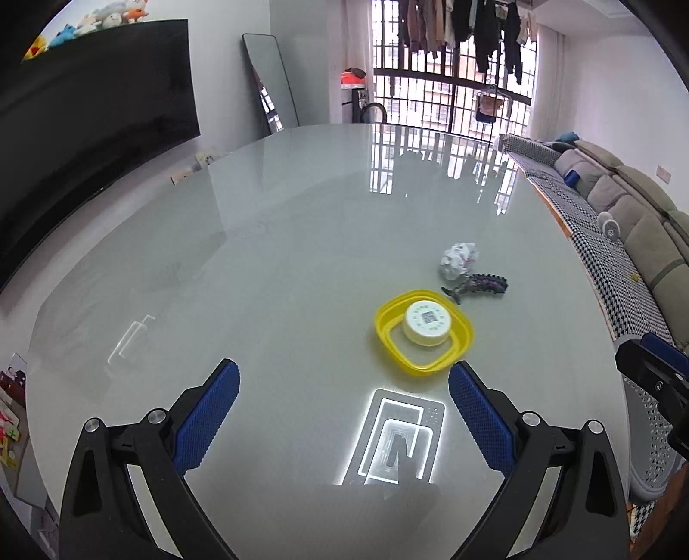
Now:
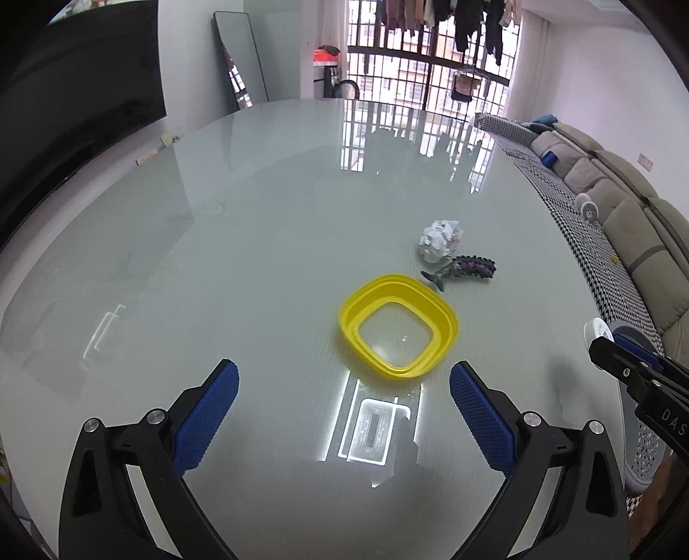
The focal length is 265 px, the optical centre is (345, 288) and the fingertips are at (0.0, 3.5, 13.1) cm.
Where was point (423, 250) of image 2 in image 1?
[444, 269]
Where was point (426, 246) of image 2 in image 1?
[446, 265]
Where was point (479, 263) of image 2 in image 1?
[493, 281]
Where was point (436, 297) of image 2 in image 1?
[455, 309]
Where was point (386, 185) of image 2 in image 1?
[414, 207]
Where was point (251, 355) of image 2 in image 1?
[278, 365]
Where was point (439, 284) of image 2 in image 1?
[457, 299]
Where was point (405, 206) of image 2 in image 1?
[431, 228]
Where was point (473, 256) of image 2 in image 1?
[488, 275]
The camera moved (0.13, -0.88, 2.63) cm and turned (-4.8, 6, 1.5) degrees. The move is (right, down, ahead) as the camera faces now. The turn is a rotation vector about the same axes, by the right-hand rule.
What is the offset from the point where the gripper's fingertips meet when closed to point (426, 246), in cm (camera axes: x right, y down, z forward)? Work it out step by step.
Match in image 1: (446, 265)
Lens distortion: too large to triangulate
Depth: about 22.1 cm
Right of the camera: about 7.1 cm
Down from the camera: about -3.7 cm
From the fingertips = (right, down, depth) - fingertips = (7.1, -3.7, 22.1) - (0.0, 3.5, 13.1) = (7.1, -7.2, 9.0) cm
Would closing now pinch that exact spot? no
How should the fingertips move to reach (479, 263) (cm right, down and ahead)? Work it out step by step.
Match in image 1: (493, 281)
Lens distortion: too large to triangulate
Depth: about 21.3 cm
Right of the camera: about 12.0 cm
Down from the camera: about -2.2 cm
From the fingertips = (right, down, depth) - fingertips = (12.0, -2.2, 21.3) - (0.0, 3.5, 13.1) = (12.0, -5.7, 8.2) cm
Would closing now pinch that exact spot? no
